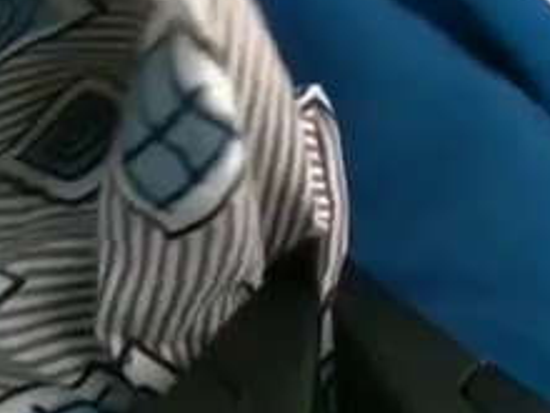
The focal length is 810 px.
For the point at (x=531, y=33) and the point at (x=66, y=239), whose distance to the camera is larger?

point at (x=531, y=33)

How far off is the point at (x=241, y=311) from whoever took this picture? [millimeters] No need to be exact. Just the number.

88

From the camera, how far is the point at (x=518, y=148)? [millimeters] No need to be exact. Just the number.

142

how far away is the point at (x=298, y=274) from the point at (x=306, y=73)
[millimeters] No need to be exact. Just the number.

50

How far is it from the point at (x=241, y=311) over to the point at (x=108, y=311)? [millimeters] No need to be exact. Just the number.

26

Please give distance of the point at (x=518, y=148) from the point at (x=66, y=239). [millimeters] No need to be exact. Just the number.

79

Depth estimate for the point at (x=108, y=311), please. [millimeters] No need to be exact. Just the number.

106

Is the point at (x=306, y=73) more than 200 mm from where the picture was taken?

No

